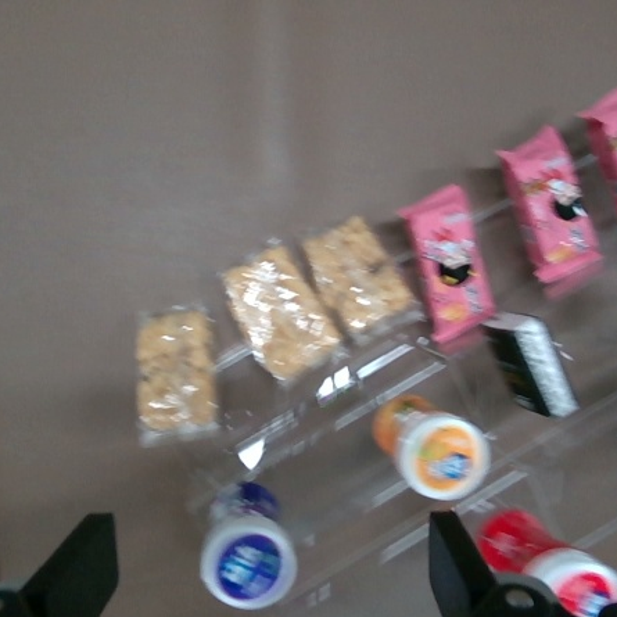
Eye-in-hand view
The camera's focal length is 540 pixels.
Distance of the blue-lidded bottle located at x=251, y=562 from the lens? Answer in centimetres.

Around 33.3cm

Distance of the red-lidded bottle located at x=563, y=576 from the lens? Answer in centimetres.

Around 29.6cm

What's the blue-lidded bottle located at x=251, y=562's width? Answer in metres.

Around 0.055m

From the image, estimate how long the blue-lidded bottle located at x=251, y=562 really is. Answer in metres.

Around 0.090m

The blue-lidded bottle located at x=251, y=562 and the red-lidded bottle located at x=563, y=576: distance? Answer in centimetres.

Around 18.2cm

